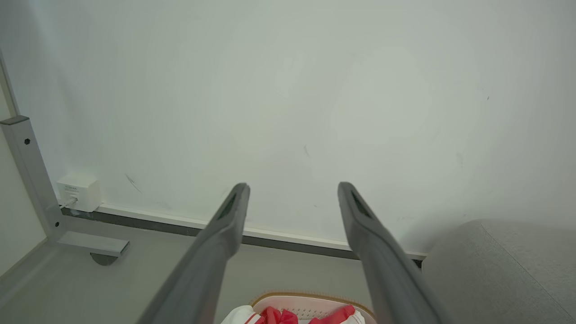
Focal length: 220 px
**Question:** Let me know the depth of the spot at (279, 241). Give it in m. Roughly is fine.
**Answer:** 0.74 meters.

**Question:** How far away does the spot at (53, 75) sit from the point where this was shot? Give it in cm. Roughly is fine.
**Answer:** 49 centimeters.

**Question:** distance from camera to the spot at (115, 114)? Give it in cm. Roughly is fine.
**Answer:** 54 centimeters.

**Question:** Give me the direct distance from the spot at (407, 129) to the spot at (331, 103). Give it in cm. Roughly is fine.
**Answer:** 21 centimeters.

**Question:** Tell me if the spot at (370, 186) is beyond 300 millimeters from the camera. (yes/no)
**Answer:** Yes.

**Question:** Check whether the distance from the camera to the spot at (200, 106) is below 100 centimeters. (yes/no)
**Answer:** Yes.

